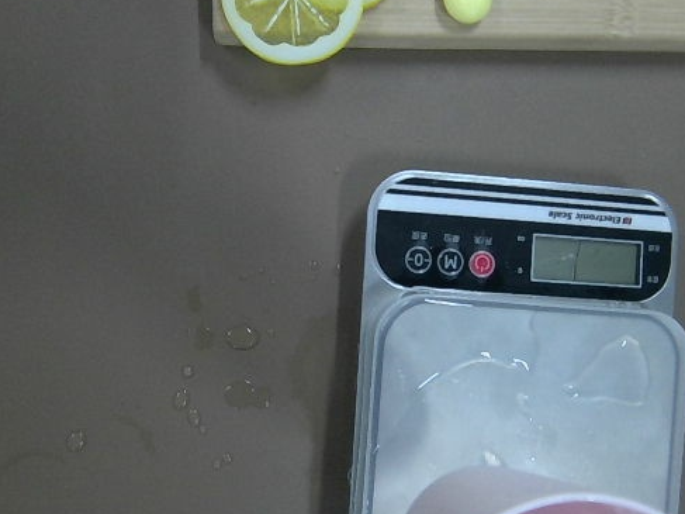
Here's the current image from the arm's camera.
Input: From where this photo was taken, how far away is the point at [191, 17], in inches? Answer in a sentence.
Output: By my estimate, the point at [191, 17] is 11.6 inches from the camera.
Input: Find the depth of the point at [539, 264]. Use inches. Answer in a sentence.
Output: The camera sees the point at [539, 264] at a depth of 11.5 inches.
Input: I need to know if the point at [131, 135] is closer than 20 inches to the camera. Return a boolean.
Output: true
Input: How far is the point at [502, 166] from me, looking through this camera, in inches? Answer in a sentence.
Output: The distance between the lens and the point at [502, 166] is 12.3 inches.
